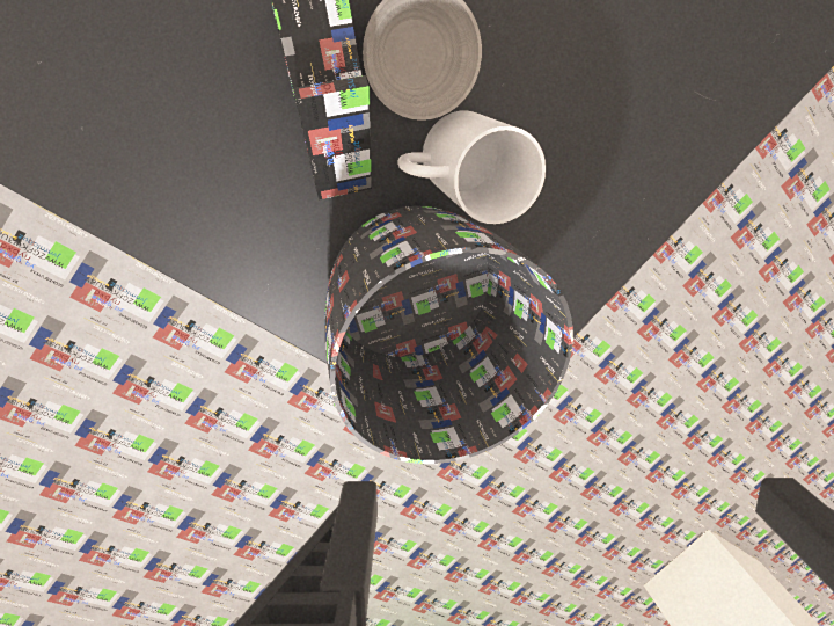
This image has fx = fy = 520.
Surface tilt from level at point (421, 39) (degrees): 0
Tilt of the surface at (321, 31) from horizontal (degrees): 0
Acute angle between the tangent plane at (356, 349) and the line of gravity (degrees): 11
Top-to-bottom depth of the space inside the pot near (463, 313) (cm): 16
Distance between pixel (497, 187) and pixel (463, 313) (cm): 16
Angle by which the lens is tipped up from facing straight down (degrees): 31
